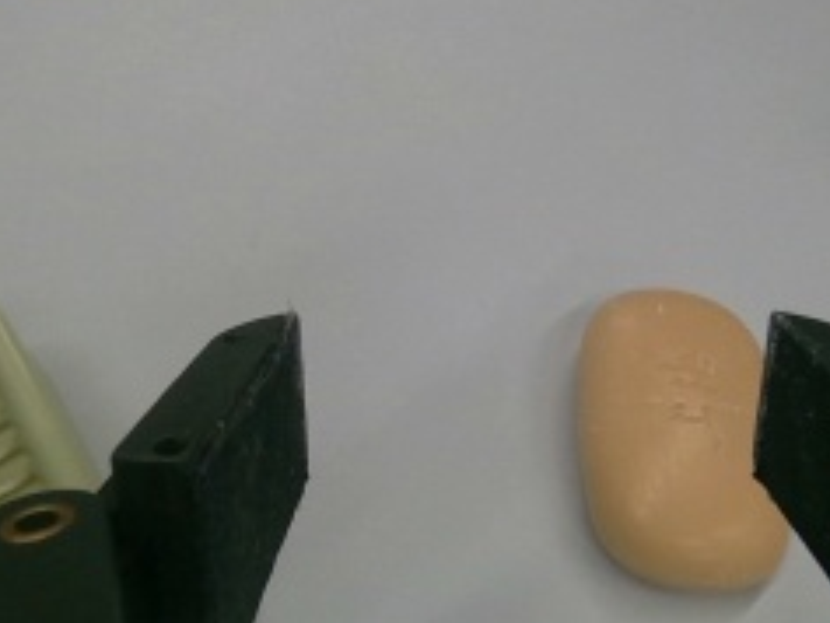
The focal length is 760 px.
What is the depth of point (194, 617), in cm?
7.0
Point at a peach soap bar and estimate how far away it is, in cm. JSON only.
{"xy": [684, 519], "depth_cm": 18.8}
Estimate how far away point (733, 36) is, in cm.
36.0
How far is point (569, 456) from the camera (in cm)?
21.9
